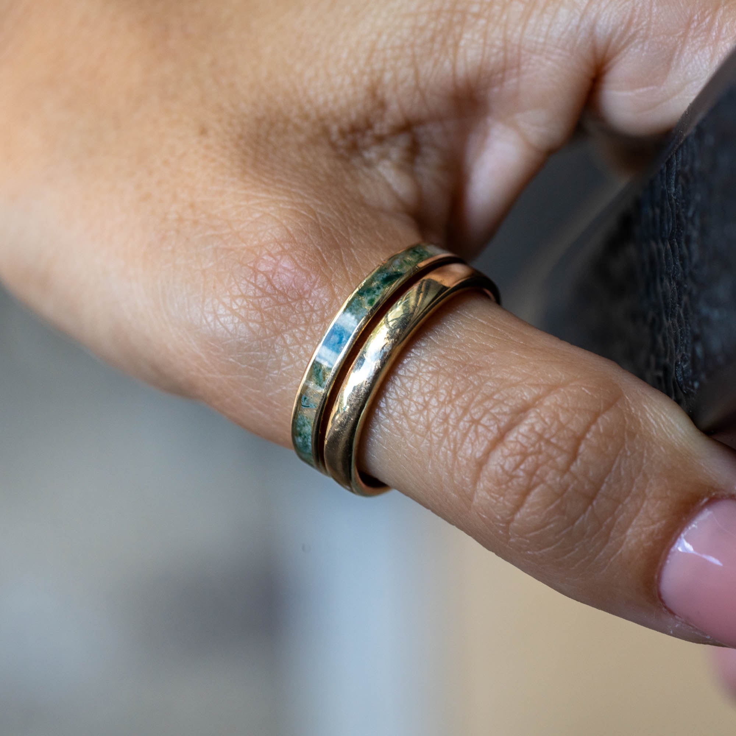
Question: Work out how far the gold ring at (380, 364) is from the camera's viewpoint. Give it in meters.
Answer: 0.094m

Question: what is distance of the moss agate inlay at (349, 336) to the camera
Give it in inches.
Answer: 3.7in

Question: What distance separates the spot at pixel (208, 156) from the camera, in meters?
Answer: 0.108m

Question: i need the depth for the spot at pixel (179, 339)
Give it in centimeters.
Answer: 10.8cm

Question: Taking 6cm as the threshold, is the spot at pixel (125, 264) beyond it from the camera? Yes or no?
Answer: Yes

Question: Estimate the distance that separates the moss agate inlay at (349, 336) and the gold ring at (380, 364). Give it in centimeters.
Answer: 0.3cm

